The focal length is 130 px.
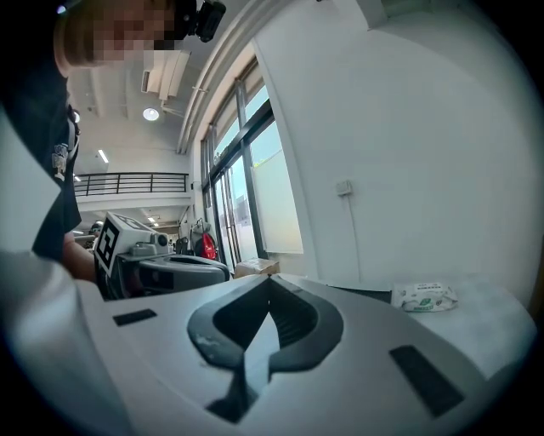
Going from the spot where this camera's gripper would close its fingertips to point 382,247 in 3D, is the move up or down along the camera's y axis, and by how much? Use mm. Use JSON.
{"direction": "down", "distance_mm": 124}

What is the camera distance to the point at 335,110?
677 mm

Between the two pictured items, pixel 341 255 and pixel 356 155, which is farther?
pixel 341 255

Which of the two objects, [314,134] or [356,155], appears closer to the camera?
[356,155]

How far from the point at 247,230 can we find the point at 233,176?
107.5 centimetres

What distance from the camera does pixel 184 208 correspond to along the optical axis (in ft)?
16.074

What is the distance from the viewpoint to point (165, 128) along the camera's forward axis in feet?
11.055

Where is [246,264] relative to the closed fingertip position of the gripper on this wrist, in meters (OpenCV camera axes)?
(-0.298, 0.508, 1.282)

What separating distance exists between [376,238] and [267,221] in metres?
1.334

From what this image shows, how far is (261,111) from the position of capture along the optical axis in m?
1.500

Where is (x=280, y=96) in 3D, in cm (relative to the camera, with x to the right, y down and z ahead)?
(7.8, -115.9, 99.3)

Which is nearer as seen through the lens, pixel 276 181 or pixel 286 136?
pixel 286 136

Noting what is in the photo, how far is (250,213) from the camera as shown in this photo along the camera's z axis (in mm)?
1918

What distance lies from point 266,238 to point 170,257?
1.662 m

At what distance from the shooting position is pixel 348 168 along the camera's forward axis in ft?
2.249

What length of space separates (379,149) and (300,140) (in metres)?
0.566

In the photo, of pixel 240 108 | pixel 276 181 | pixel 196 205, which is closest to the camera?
pixel 276 181

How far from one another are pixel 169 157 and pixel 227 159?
3758mm

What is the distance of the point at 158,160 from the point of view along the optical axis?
12.137 ft

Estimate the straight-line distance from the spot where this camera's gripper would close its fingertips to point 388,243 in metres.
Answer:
0.771

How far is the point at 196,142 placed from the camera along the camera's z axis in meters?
3.836

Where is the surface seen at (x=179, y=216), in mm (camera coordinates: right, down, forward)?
(-4252, 79, 5113)

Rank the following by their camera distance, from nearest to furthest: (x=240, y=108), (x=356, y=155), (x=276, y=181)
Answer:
(x=356, y=155) → (x=276, y=181) → (x=240, y=108)

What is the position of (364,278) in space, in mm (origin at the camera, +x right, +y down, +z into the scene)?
(551, 385, 631)

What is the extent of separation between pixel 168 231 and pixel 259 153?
5791mm

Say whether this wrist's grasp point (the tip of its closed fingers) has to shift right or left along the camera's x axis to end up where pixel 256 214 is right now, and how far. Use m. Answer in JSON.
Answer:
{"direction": "left", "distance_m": 0.236}

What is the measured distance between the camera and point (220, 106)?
2.772 meters
